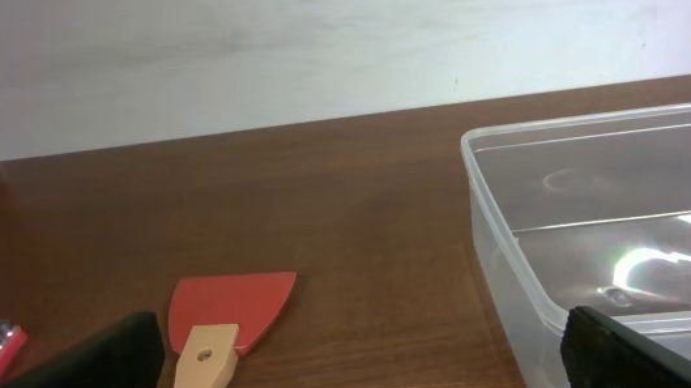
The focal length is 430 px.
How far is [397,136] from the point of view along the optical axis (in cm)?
54.2

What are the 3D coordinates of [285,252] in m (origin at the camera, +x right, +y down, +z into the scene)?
(-0.053, 0.052, 0.385)

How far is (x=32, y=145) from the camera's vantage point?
64.5 cm

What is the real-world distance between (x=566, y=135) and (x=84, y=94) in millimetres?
614

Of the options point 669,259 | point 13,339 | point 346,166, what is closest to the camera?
point 669,259

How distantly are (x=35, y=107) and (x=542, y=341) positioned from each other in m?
0.703

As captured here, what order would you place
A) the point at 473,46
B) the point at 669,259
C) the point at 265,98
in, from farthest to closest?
the point at 265,98 → the point at 473,46 → the point at 669,259

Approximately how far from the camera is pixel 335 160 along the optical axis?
515mm

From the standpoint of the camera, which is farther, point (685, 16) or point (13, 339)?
point (685, 16)

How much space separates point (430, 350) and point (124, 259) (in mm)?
298

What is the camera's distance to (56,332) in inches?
13.63

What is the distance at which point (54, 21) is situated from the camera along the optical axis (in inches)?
21.91

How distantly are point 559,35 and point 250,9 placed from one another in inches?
16.34

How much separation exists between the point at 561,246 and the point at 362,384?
0.197 m

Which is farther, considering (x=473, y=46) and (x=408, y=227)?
(x=473, y=46)

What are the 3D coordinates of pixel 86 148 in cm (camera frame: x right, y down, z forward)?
(-38.5, -6.9, 64.6)

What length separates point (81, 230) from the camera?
1.528 ft

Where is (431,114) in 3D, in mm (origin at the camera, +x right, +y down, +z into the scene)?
(121, -111, 585)

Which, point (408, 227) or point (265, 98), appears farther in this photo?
point (265, 98)

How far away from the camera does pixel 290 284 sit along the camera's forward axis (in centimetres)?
32.9

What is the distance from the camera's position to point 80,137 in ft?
2.089

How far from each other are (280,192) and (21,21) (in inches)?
16.60

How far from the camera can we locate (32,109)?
2.022 ft
